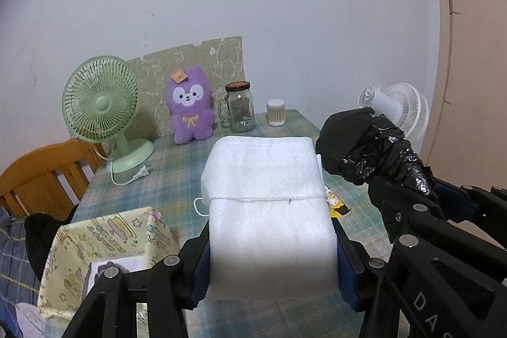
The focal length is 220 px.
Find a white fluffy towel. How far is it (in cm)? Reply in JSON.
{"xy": [272, 237], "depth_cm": 9.4}
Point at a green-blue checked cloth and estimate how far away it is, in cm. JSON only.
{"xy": [311, 335], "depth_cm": 19.3}
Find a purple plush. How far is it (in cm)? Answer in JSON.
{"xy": [187, 100], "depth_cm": 56.6}
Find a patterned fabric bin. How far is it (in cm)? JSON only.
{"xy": [133, 232], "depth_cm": 25.2}
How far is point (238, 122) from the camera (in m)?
0.625
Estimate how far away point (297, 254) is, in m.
0.091
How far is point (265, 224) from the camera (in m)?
0.097
